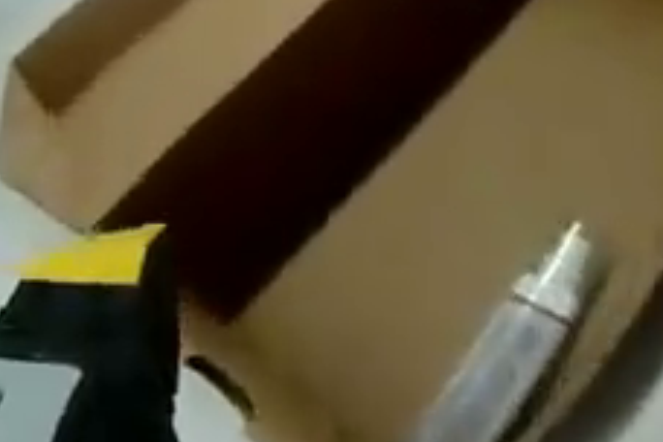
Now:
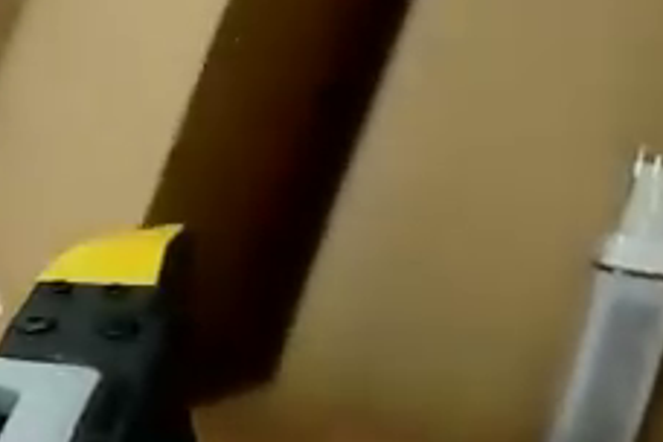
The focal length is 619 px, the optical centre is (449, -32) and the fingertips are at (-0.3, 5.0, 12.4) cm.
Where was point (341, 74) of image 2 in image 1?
[356, 146]
